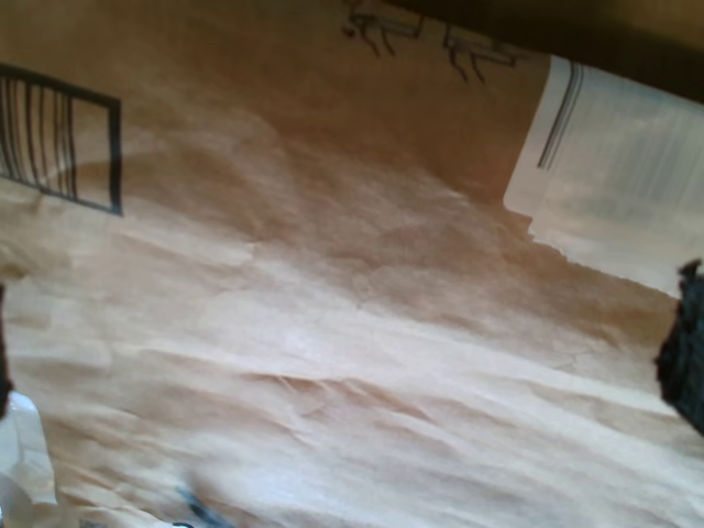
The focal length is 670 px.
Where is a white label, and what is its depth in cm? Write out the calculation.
Pixel: (616, 177)
Edges: (589, 266), (650, 88)
Size in pixels = sqrt((650 - 589)^2 + (266 - 88)^2) = 188 px
True size: about 4.3 cm
Distance = focal length * true size / size in pixels = 670 * 4.3 / 188 = 15.3 cm
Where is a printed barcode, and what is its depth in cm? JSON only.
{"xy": [62, 136], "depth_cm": 17.7}
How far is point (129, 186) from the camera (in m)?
0.183
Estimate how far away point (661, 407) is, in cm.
20.2
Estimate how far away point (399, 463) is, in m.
0.290
